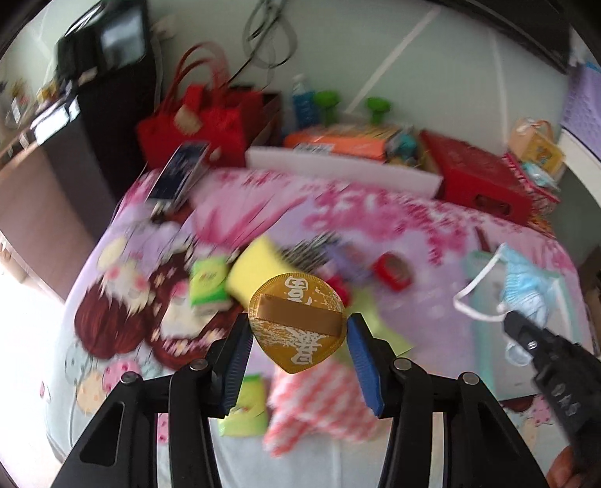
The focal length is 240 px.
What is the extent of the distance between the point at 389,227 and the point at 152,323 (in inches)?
14.89

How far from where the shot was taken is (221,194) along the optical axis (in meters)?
0.414

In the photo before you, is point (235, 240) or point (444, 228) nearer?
point (235, 240)

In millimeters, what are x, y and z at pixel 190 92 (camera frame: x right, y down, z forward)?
(-240, -339, 414)

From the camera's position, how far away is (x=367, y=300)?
255mm

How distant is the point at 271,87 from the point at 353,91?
0.243m

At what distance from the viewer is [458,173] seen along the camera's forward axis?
46.0 cm

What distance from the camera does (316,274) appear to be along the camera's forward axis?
0.869 feet

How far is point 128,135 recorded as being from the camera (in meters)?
0.454

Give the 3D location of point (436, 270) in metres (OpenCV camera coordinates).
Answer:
(0.207, 0.037, 0.323)

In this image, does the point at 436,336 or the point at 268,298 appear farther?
the point at 436,336

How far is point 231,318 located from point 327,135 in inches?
16.47

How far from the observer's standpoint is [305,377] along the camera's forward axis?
0.189 m

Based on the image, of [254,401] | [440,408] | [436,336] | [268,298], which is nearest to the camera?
[440,408]

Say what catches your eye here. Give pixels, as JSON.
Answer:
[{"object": "dark cabinet", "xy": [103, 118]}]

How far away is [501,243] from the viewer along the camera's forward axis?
1.195ft

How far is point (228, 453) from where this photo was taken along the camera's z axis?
0.535ft

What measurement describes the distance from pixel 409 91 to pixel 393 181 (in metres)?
0.368
